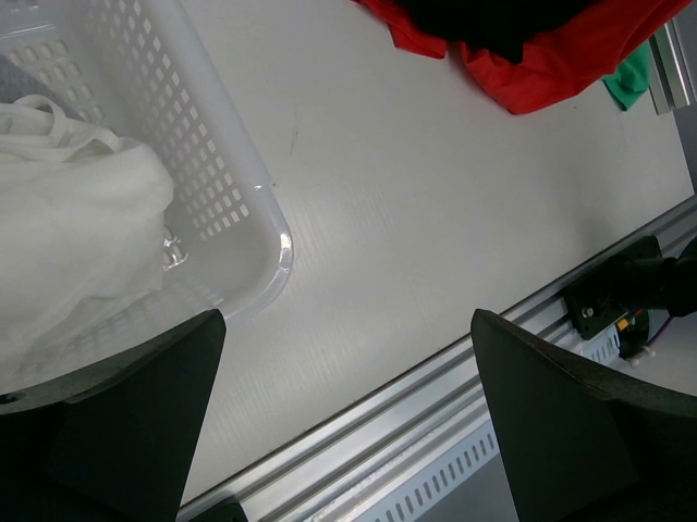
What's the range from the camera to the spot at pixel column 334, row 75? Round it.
about 39 cm

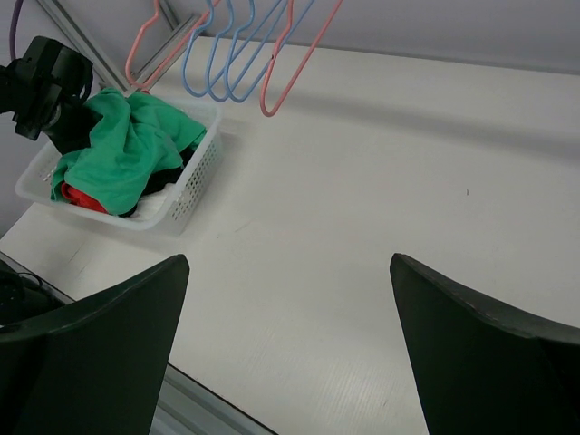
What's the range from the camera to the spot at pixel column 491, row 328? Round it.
about 8 cm

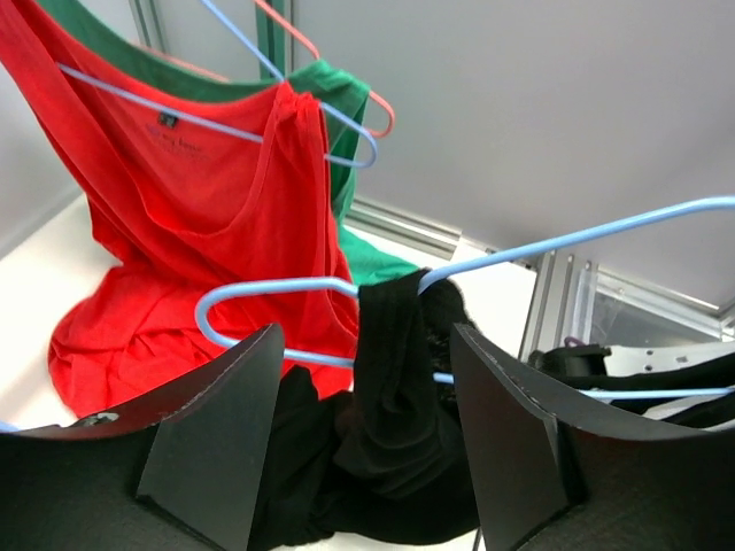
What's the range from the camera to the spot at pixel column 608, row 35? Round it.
about 48 cm

